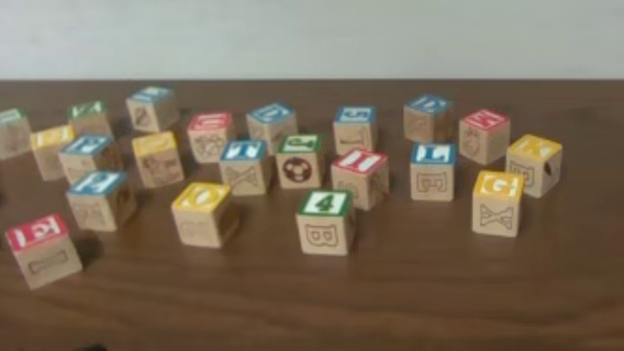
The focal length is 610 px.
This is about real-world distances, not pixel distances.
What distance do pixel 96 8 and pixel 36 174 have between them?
0.698 ft

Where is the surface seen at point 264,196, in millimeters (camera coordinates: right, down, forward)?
(-32, 16, 454)

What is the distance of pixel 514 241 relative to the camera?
37.3cm

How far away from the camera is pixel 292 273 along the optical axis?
37.7 cm

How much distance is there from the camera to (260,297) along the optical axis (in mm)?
363

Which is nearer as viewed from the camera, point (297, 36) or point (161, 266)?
point (161, 266)

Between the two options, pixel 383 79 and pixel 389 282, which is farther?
pixel 383 79

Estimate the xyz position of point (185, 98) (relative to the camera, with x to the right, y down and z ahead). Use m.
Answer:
(-0.121, -0.077, 0.629)

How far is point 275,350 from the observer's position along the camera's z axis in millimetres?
326

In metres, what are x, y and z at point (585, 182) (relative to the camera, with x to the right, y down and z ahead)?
(0.200, 0.005, 0.419)

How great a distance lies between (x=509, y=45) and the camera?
0.575 m

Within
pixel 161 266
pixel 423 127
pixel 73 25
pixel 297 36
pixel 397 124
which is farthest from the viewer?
pixel 73 25

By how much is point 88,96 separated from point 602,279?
529mm

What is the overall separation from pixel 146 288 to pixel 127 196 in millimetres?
89

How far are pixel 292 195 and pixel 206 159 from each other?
0.298 feet

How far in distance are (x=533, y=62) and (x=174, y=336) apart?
0.425 metres

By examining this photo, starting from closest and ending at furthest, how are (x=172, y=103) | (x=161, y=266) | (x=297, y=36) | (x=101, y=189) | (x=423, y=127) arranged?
(x=161, y=266) < (x=101, y=189) < (x=423, y=127) < (x=172, y=103) < (x=297, y=36)

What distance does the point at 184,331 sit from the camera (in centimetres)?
34.8

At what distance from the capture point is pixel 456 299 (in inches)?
13.27

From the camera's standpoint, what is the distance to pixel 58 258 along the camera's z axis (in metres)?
0.395

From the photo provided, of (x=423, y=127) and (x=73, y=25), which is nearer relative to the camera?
(x=423, y=127)

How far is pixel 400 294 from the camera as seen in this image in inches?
13.71

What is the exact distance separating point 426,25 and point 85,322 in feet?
1.300
